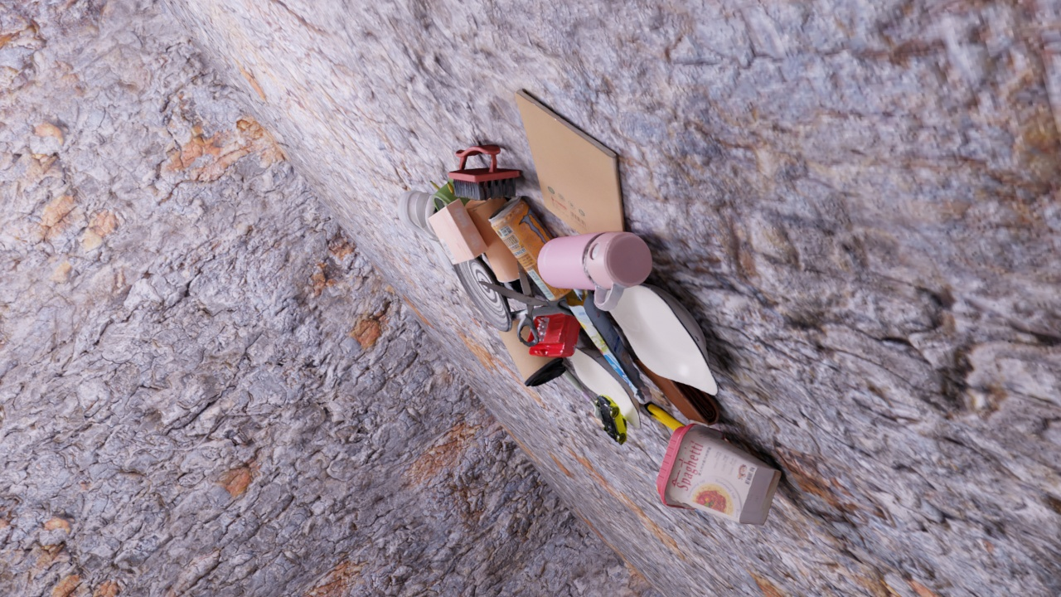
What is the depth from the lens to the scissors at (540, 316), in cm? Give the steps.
Edge pixels: (481, 281), (573, 352)
Actual size across the line of sight ≈ 17.3 cm
Size in pixels = √((573 − 481)² + (352 − 281)²) = 116 px
Focal length ≈ 760 px
Distance = focal length × actual size / size in pixels = 760 × 17.3 / 116 = 113.3 cm
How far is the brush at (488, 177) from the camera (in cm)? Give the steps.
Edge pixels: (447, 173), (521, 173)
Actual size across the line of sight ≈ 9.9 cm
Size in pixels = 521 − 447 = 74 px
Distance = focal length × actual size / size in pixels = 760 × 9.9 / 74 = 101.7 cm
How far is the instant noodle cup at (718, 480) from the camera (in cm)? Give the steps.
Edge pixels: (663, 458), (773, 496)
Actual size across the line of sight ≈ 15.4 cm
Size in pixels = √((773 − 663)² + (496 − 458)²) = 116 px
Distance = focal length × actual size / size in pixels = 760 × 15.4 / 116 = 100.9 cm
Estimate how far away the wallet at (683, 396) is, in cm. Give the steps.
Edge pixels: (640, 368), (718, 406)
Actual size across the line of sight ≈ 11.8 cm
Size in pixels = √((718 − 640)² + (406 − 368)²) = 87 px
Distance = focal length × actual size / size in pixels = 760 × 11.8 / 87 = 103.1 cm
